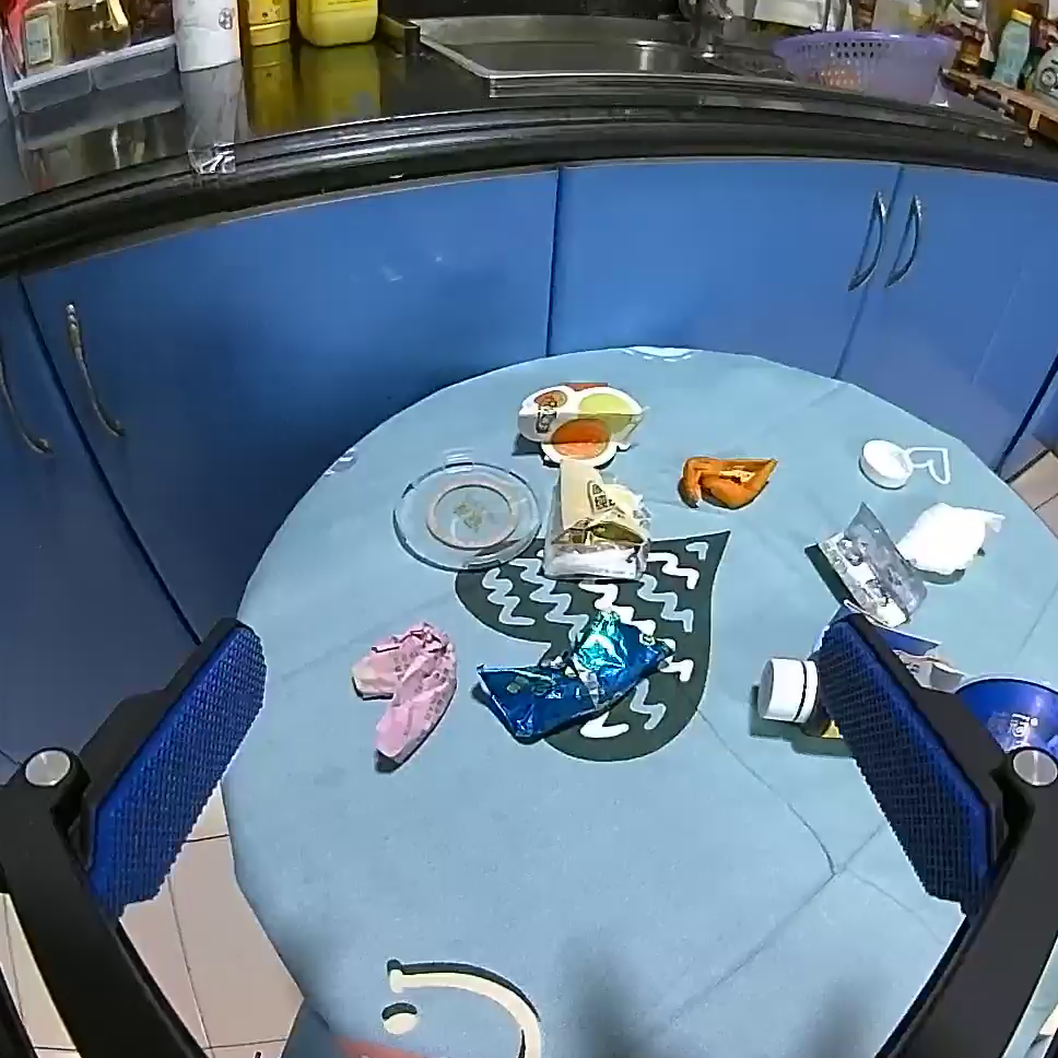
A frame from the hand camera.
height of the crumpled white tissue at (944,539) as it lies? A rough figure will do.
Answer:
It's 3 centimeters tall.
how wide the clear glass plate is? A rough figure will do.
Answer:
roughly 9 centimeters
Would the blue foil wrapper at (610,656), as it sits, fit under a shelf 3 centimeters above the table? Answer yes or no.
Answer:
Yes.
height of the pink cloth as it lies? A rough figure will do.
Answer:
It stands 3 centimeters high.
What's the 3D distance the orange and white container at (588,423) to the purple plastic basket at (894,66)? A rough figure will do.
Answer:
Looks like 67 centimeters.
